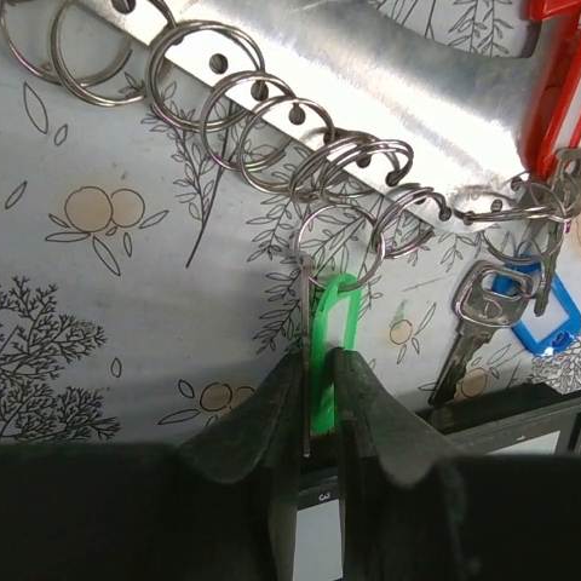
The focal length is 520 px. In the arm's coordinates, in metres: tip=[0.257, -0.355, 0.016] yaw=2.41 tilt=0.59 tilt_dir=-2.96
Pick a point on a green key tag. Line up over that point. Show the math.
Green key tag: at (338, 312)
Spot straight below the gripper: (317, 354)
Error right in the picture ≈ 0.005 m
Error up in the picture ≈ 0.014 m
Picture right, in the arm's axes = (cos(yaw), sin(yaw)) = (cos(2.41), sin(2.41)) = (-0.744, 0.668)
Picture up, in the arm's axes = (-sin(yaw), cos(yaw)) = (-0.668, -0.744)
Move = error right · picture right + error up · picture up = 0.005 · (-0.744, 0.668) + 0.014 · (-0.668, -0.744) = (-0.013, -0.007) m
Goal = tip + move = (0.257, -0.355) + (-0.013, -0.007) = (0.244, -0.362) m
Distance to move = √((-0.013)² + (-0.007)²) = 0.015 m
Already lined up (within 0.02 m)? 0.015 < 0.02, so yes
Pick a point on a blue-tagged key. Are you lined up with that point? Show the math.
Blue-tagged key: at (544, 324)
Spot straight below the gripper: (317, 354)
Error right in the picture ≈ 0.084 m
Error up in the picture ≈ -0.005 m (measured parallel to the ground, though from here the point appears above the landing spot)
Picture right, in the arm's axes = (cos(yaw), sin(yaw)) = (cos(2.41), sin(2.41)) = (-0.744, 0.668)
Picture up, in the arm's axes = (-sin(yaw), cos(yaw)) = (-0.668, -0.744)
Move = error right · picture right + error up · picture up = 0.084 · (-0.744, 0.668) + (-0.005) · (-0.668, -0.744) = (-0.059, 0.060) m
Goal = tip + move = (0.257, -0.355) + (-0.059, 0.060) = (0.198, -0.295) m
Distance to move = √((-0.059)² + 0.060²) = 0.084 m
Lined up (within 0.02 m)? 0.084 ≥ 0.02, so no
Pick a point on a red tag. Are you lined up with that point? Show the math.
Red tag: at (576, 75)
Spot straight below the gripper: (317, 354)
Error right in the picture ≈ 0.069 m
Error up in the picture ≈ 0.076 m
Picture right, in the arm's axes = (cos(yaw), sin(yaw)) = (cos(2.41), sin(2.41)) = (-0.744, 0.668)
Picture up, in the arm's axes = (-sin(yaw), cos(yaw)) = (-0.668, -0.744)
Move = error right · picture right + error up · picture up = 0.069 · (-0.744, 0.668) + 0.076 · (-0.668, -0.744) = (-0.102, -0.010) m
Goal = tip + move = (0.257, -0.355) + (-0.102, -0.010) = (0.155, -0.365) m
Distance to move = √((-0.102)² + (-0.010)²) = 0.102 m
Lined up (within 0.02 m)? 0.102 ≥ 0.02, so no
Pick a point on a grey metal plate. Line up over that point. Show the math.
Grey metal plate: at (360, 85)
Spot straight below the gripper: (317, 354)
Error right in the picture ≈ 0.010 m
Error up in the picture ≈ 0.073 m
Picture right, in the arm's axes = (cos(yaw), sin(yaw)) = (cos(2.41), sin(2.41)) = (-0.744, 0.668)
Picture up, in the arm's axes = (-sin(yaw), cos(yaw)) = (-0.668, -0.744)
Move = error right · picture right + error up · picture up = 0.010 · (-0.744, 0.668) + 0.073 · (-0.668, -0.744) = (-0.056, -0.048) m
Goal = tip + move = (0.257, -0.355) + (-0.056, -0.048) = (0.201, -0.403) m
Distance to move = √((-0.056)² + (-0.048)²) = 0.074 m
Already lined up (within 0.02 m)? 0.074 ≥ 0.02, so no
